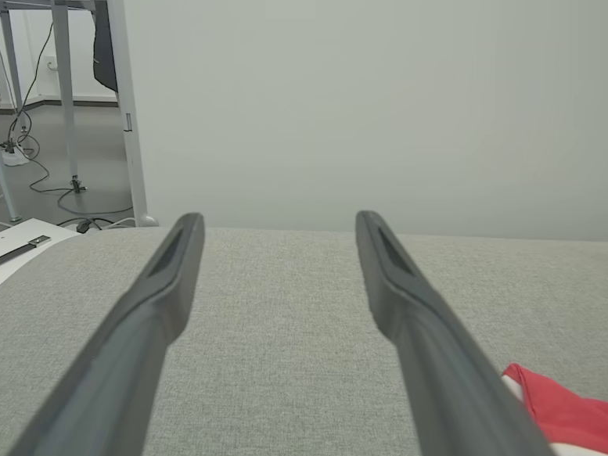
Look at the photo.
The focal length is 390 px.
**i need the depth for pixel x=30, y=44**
Approximately 209.7 cm

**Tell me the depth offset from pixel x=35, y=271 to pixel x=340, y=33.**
Approximately 18.1 cm

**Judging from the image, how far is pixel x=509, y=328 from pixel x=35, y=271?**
Approximately 46.2 cm

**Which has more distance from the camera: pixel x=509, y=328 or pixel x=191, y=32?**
Pixel x=191, y=32

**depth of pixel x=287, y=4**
Approximately 54.5 cm

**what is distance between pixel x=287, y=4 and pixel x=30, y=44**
Approximately 241.9 cm

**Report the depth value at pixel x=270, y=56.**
Approximately 57.9 cm

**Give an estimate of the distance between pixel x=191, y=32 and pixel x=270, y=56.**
Approximately 13.1 cm

